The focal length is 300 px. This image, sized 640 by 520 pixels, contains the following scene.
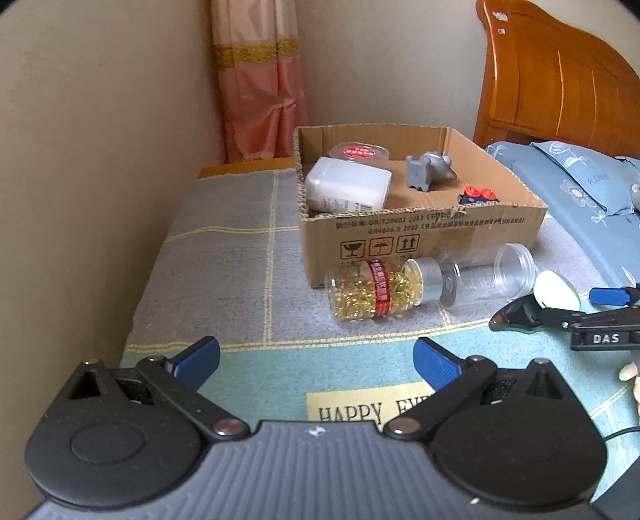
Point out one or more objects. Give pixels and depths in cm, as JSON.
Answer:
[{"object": "pink curtain", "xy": [260, 80], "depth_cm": 63.2}, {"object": "grey toy", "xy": [428, 170], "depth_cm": 33.8}, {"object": "cardboard box", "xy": [420, 234], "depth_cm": 23.6}, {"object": "red label", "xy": [360, 152], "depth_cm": 35.7}, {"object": "wall", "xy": [100, 140], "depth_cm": 25.8}, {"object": "white container", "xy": [348, 190], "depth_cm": 28.8}]

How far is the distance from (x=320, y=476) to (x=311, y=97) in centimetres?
112.2

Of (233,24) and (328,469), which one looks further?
(233,24)

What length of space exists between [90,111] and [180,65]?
30.9 centimetres

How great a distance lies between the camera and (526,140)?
0.854 m

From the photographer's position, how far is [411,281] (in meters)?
0.233

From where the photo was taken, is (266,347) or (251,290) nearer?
(266,347)

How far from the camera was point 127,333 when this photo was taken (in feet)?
1.048

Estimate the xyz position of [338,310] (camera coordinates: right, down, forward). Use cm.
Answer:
(1.7, 3.2, 23.1)

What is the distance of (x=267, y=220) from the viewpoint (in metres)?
0.343

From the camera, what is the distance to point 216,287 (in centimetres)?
27.0

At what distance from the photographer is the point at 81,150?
22.5 cm

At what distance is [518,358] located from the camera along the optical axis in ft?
0.670

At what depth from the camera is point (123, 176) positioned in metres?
0.317

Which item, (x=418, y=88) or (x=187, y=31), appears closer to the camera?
(x=187, y=31)

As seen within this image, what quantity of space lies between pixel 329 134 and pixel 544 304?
0.351 m

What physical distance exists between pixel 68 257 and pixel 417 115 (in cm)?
117.6

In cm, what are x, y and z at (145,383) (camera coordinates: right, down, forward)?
(-5.5, 3.6, 7.9)
